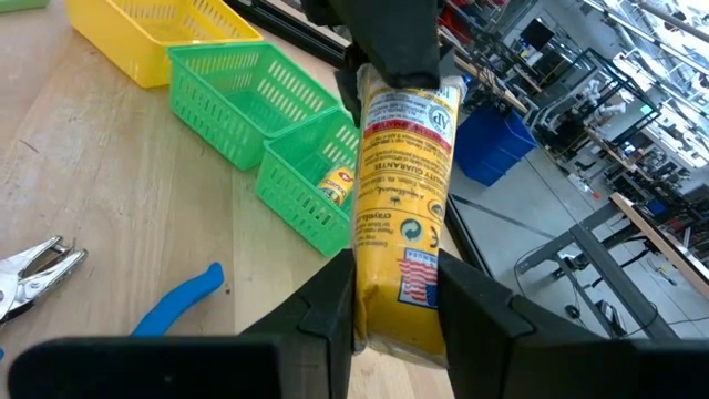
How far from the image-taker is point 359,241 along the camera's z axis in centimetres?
9.4

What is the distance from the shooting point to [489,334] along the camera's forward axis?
6.5 cm

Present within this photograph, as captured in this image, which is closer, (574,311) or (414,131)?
(414,131)

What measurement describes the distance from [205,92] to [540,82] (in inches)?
205.22

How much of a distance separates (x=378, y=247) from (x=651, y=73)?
5.40 meters

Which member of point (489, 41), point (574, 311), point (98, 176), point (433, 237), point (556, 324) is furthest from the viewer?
point (489, 41)

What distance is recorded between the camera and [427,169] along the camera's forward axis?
0.10 metres

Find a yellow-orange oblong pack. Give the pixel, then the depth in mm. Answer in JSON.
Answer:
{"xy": [400, 211], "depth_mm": 93}

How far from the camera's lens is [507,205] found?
11.278 ft

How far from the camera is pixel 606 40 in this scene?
420.4 centimetres

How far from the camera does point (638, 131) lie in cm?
426.3

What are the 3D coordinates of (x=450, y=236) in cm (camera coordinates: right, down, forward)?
(12.7, 4.6, 48.7)

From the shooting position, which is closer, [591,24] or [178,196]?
[178,196]

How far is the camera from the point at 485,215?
295.4 centimetres

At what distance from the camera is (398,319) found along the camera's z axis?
0.09 m

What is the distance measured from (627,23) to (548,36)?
79.0 centimetres

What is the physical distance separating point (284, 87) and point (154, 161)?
0.605 feet

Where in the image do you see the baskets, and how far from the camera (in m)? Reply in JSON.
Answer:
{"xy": [277, 116], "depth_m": 0.421}

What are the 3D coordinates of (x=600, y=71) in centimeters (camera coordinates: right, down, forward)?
(296.7, -159.2, 432.3)
